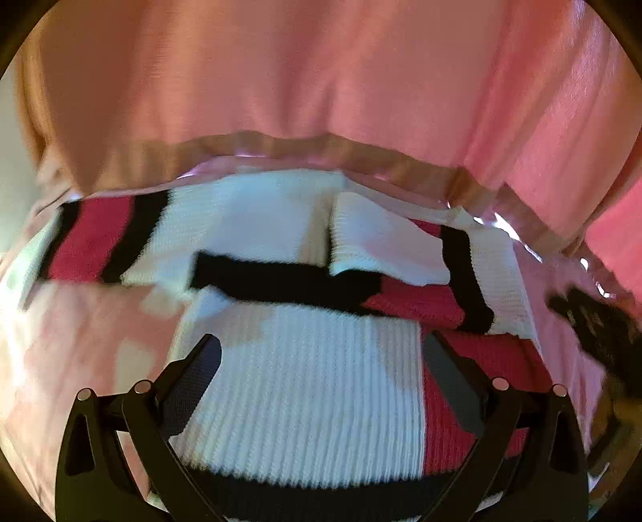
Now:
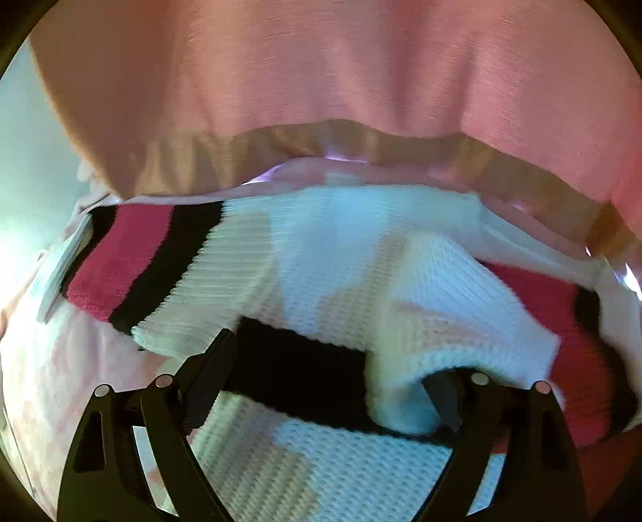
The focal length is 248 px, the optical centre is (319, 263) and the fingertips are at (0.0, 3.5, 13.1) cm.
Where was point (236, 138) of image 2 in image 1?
[178, 145]
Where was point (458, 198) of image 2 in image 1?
[328, 174]
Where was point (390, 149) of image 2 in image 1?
[279, 148]
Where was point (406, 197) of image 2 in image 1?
[293, 177]
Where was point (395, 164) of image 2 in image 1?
[284, 156]
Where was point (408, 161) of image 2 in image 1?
[292, 154]
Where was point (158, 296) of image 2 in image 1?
[133, 254]
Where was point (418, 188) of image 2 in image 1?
[300, 171]
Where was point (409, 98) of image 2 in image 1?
[292, 114]
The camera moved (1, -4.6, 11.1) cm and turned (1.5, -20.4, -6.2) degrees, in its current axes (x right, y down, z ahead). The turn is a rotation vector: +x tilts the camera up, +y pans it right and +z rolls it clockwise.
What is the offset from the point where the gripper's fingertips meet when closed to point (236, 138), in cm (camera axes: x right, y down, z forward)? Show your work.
Match in image 1: (178, 145)
Lens distortion: too large to triangulate
Depth by eye ≈ 19.8 cm
Right of the camera ≈ -7.7 cm
Down from the camera ≈ -11.5 cm
From the fingertips = (right, down, depth) - fingertips = (-7.7, -11.5, 19.8) - (0.0, 3.5, 13.1) = (-7.7, -15.0, 6.7) cm
Between the fingers? no
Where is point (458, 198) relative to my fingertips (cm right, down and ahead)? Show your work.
Match in image 1: (328, 174)
Lens distortion: too large to triangulate
Depth by eye ≈ 19.6 cm
Right of the camera ≈ 12.8 cm
Down from the camera ≈ -5.9 cm
From the fingertips = (right, down, depth) - fingertips = (12.8, -5.9, 19.6) - (0.0, 3.5, 13.1) = (12.8, -9.4, 6.5) cm
Between the fingers? no
